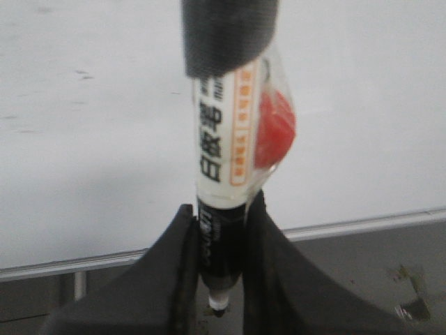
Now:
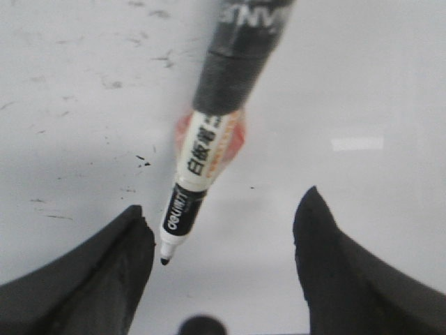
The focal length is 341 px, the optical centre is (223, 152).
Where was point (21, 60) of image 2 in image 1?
out of view
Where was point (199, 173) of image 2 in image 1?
moved
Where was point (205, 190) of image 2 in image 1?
moved
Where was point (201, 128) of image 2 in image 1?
moved
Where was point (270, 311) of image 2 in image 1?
hidden
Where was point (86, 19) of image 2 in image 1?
out of view
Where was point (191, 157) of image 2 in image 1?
moved
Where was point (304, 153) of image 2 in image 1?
hidden
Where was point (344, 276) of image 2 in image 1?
on the gripper
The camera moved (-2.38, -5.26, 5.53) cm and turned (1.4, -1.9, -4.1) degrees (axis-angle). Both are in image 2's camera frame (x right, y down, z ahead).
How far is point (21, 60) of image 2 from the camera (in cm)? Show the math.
In image 1: out of view, so can't triangulate
Estimated depth: about 12.9 cm
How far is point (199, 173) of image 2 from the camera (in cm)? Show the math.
In image 1: it moved, so can't triangulate
Estimated depth: about 13.1 cm
